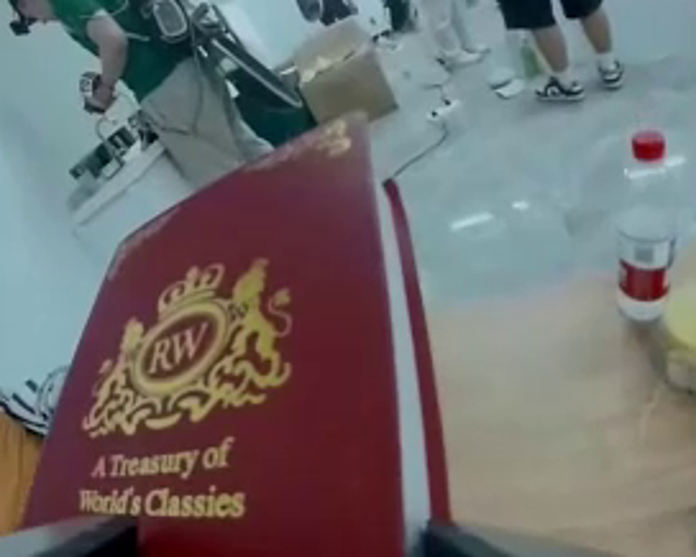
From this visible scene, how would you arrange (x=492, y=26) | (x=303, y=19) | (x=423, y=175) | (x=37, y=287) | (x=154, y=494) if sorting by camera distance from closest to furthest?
(x=154, y=494) → (x=37, y=287) → (x=423, y=175) → (x=492, y=26) → (x=303, y=19)

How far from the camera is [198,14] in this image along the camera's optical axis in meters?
1.253

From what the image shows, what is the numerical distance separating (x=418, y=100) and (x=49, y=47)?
2.407m

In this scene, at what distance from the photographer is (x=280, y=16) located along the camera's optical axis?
409.7cm

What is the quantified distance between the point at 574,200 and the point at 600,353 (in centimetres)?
108.6

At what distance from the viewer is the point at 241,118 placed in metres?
1.617

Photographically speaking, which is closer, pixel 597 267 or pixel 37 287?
pixel 597 267

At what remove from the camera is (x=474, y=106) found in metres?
2.249

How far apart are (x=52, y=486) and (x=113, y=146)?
2.150m

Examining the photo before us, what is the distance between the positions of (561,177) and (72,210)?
205.0 centimetres

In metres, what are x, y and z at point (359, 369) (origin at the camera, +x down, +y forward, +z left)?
(0.021, 0.089, -0.003)

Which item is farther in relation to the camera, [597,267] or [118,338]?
[597,267]

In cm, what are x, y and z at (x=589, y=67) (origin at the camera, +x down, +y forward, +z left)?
(-121.9, 200.6, -140.2)

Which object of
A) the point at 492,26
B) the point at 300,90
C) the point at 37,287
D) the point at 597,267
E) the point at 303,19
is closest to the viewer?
the point at 597,267

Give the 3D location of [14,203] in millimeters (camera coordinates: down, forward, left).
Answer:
(-368, 1269, 1379)

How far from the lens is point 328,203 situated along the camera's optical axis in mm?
121

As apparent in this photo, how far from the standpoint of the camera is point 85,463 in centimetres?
9.7

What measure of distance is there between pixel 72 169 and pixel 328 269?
206.7 cm

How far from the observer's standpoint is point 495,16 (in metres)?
3.476

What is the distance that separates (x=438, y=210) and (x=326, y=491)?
164.9 cm

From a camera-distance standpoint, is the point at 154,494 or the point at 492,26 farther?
the point at 492,26

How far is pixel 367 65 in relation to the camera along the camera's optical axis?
8.497 feet

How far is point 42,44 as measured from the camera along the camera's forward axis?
1.692 meters
